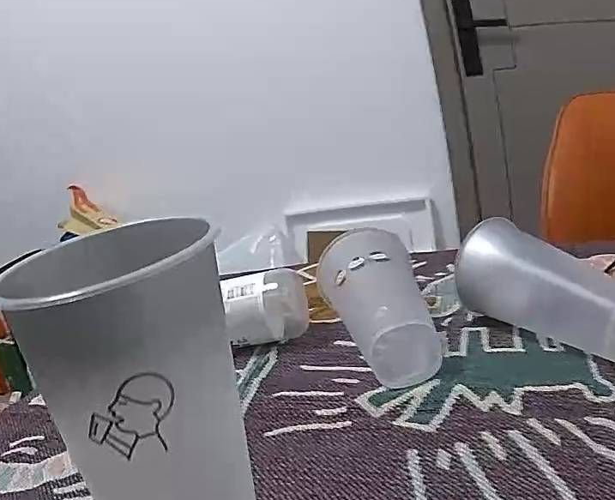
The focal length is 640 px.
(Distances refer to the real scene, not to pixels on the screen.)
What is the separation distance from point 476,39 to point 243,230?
3.107ft

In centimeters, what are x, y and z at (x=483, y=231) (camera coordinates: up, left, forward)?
(1.7, -14.1, 50.2)

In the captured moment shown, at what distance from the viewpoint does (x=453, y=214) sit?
1.897 metres

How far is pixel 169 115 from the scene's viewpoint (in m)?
2.007

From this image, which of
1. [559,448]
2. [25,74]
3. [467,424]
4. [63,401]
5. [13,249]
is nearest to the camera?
[63,401]

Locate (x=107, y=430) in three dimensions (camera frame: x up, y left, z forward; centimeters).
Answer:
(-5.8, 6.5, 19.5)

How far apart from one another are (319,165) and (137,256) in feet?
5.690

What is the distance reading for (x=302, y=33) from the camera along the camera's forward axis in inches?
72.37

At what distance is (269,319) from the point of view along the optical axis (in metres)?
0.527

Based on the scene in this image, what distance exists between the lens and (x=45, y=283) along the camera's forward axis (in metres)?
0.224

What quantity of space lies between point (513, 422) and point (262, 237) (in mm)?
1584

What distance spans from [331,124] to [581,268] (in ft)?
4.980

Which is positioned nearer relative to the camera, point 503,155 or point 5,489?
point 5,489

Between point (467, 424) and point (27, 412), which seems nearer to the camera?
point (467, 424)

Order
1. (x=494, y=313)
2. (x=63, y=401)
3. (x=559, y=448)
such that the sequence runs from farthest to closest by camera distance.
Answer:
(x=494, y=313), (x=559, y=448), (x=63, y=401)

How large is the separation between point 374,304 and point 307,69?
1526 millimetres

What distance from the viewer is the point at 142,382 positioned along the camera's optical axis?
19.2 centimetres

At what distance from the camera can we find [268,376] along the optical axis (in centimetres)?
49.3

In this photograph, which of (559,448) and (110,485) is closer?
(110,485)

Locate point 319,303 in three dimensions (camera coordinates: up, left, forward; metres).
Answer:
(-0.052, -0.012, 0.625)

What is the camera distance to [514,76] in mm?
1724

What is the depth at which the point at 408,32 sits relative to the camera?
5.790 feet

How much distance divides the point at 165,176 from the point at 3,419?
163.2 centimetres
